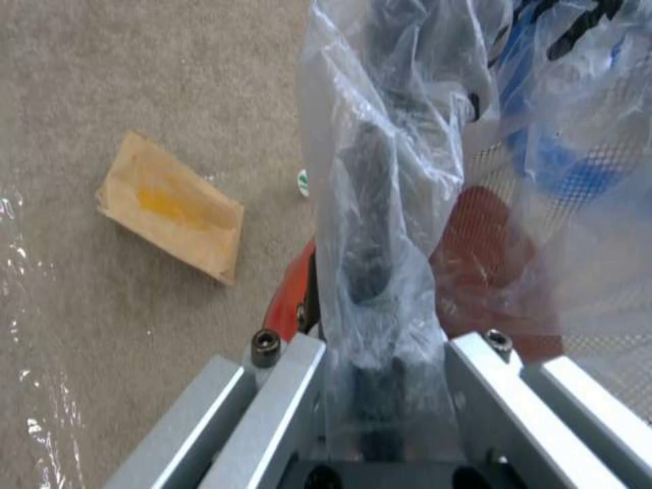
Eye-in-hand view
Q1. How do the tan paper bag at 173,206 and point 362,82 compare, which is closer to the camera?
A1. point 362,82

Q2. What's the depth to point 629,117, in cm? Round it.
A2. 15 cm

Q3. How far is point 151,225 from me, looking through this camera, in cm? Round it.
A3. 36 cm

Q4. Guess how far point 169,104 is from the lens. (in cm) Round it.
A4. 49 cm

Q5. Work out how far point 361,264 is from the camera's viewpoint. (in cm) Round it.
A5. 9 cm

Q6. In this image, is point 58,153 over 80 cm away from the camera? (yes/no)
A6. no

